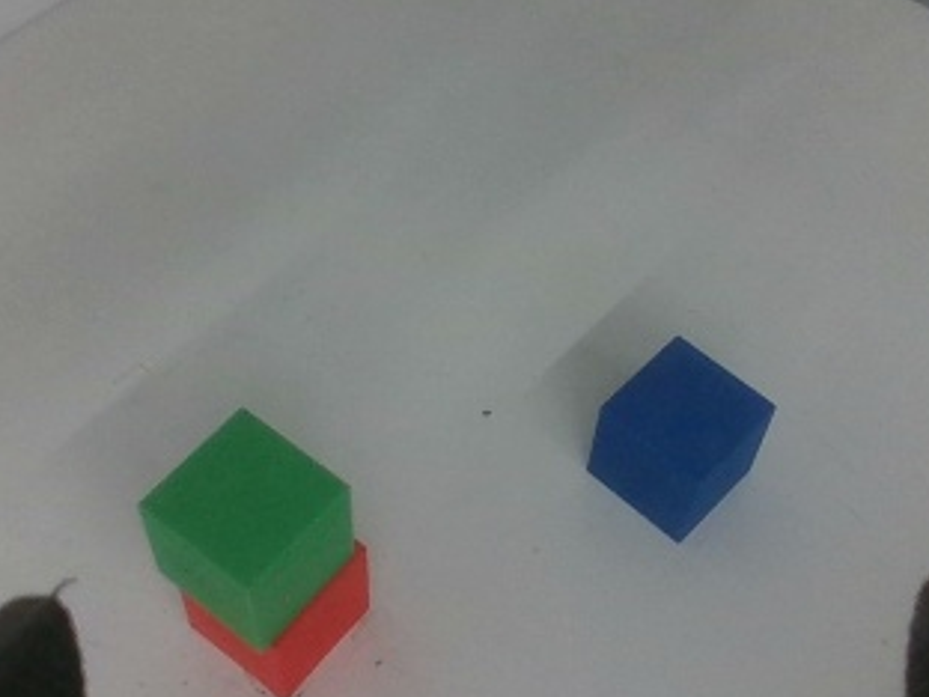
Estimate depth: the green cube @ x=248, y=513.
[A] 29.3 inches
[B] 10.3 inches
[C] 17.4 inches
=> [C] 17.4 inches
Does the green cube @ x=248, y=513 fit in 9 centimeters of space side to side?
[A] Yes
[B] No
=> [A] Yes
